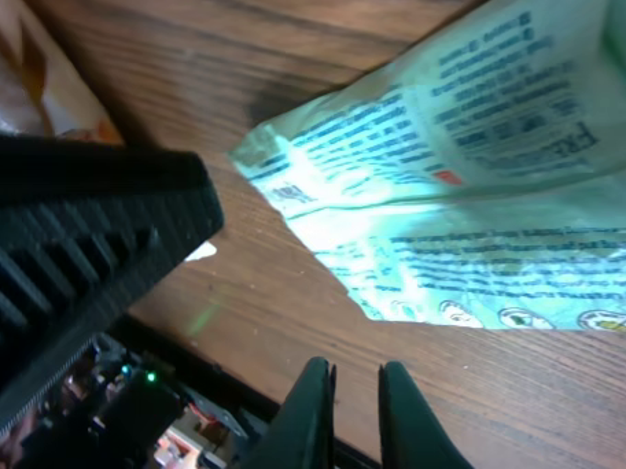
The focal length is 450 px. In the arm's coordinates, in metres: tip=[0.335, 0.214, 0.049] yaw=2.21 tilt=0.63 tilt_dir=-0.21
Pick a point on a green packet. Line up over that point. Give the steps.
Green packet: pixel (497, 183)
Spot straight below the gripper: (428, 279)
Offset right in the image ≈ 0.011 m
Offset up in the image ≈ 0.039 m
Image right, in the arm's axes = (cos(yaw), sin(yaw)) = (cos(2.21), sin(2.21)) = (-0.597, 0.803)
Image up, in the arm's axes = (-sin(yaw), cos(yaw)) = (-0.803, -0.597)
Move = offset right * image right + offset up * image up = 0.011 * (-0.597, 0.803) + 0.039 * (-0.803, -0.597) = (-0.038, -0.014) m
New position = tip + move = (0.335, 0.214) + (-0.038, -0.014) = (0.297, 0.200) m
Distance to move = sqrt((-0.038)^2 + (-0.014)^2) = 0.040 m
Lined up before the move (within 0.02 m)? 0.040 >= 0.02, so no
